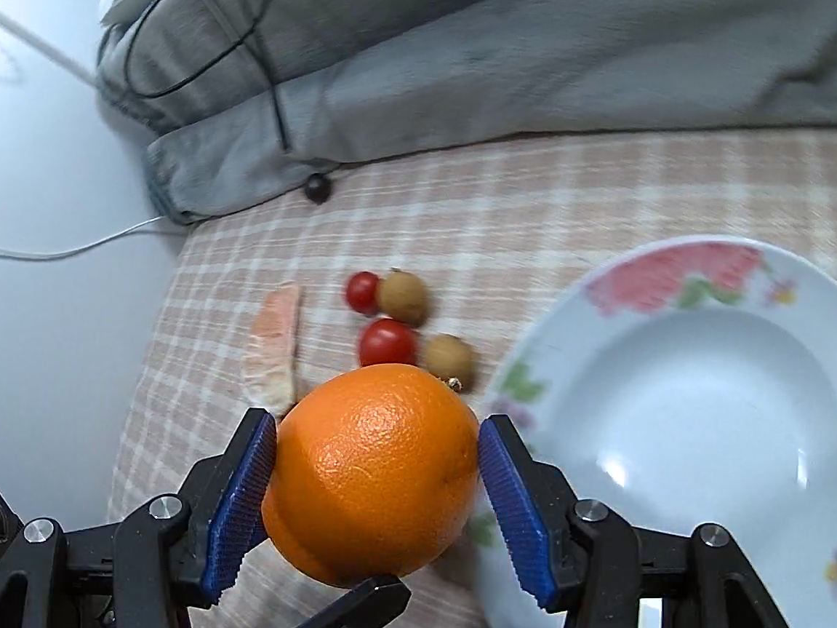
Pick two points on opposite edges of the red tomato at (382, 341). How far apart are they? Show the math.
Actual size ≈ 2.9 cm
Endpoints: (359, 342), (416, 340)
Apparent size = sqrt((416 - 359)^2 + (342 - 340)^2) = 57 px
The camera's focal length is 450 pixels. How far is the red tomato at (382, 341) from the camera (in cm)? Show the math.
Depth = focal length * actual size / apparent size = 450 * 2.9 / 57 = 22.9 cm
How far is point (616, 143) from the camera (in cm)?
21.0
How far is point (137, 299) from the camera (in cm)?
46.8
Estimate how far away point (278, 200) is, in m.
0.39
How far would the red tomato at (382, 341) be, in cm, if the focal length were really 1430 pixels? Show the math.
Depth = focal length * actual size / apparent size = 1430 * 2.9 / 57 = 72.8 cm
